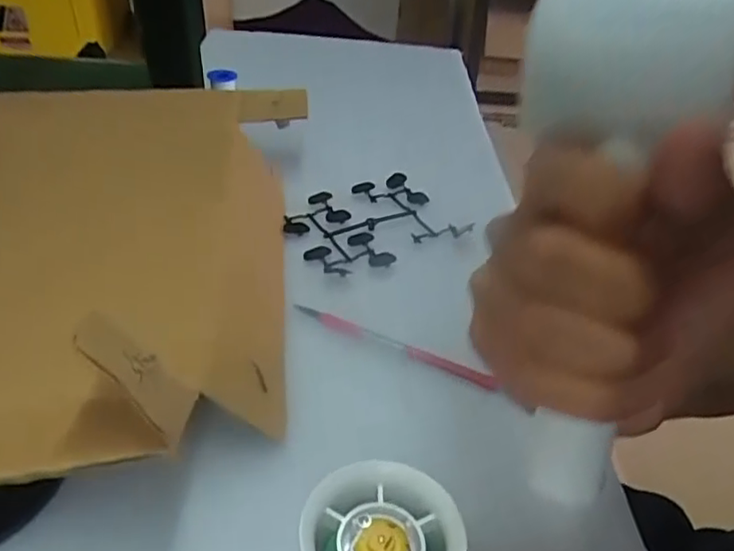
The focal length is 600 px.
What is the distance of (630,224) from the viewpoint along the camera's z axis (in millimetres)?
157

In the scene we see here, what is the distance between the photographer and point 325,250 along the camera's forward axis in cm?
41.6

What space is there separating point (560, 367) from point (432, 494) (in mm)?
83

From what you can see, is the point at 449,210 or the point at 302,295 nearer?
the point at 302,295

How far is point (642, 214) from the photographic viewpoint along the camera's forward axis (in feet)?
0.51

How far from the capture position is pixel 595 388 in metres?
0.16

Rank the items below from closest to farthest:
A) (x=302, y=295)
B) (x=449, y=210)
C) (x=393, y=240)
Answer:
(x=302, y=295) < (x=393, y=240) < (x=449, y=210)

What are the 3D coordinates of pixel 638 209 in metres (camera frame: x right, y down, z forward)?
(0.070, -0.017, 0.157)

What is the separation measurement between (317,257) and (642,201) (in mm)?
274

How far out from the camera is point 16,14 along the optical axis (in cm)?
200.9

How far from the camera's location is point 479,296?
201 millimetres

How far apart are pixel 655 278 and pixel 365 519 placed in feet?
0.42

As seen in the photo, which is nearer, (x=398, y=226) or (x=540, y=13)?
(x=540, y=13)

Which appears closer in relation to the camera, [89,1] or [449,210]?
[449,210]

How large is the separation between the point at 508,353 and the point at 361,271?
0.743 ft

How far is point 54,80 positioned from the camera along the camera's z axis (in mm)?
941

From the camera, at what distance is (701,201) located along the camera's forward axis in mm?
159

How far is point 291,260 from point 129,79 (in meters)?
0.58

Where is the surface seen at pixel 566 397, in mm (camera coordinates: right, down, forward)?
(55, 34, 167)

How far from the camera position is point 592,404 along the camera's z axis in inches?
6.48

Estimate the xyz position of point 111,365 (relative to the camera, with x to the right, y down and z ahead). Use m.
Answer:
(-0.106, 0.037, 0.251)

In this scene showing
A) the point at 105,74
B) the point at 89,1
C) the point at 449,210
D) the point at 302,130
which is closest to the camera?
the point at 302,130
